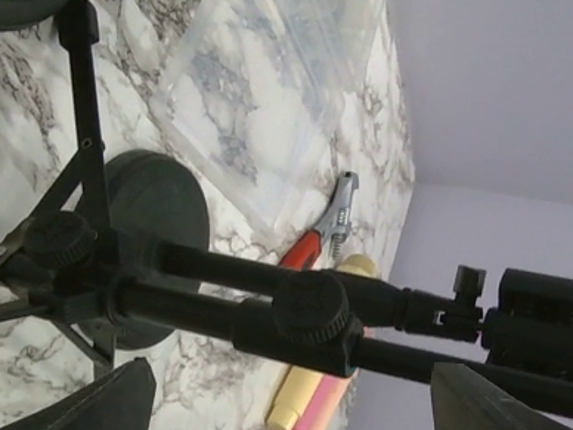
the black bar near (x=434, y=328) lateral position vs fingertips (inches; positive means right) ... 2.3
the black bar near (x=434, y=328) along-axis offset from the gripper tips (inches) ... 3.1
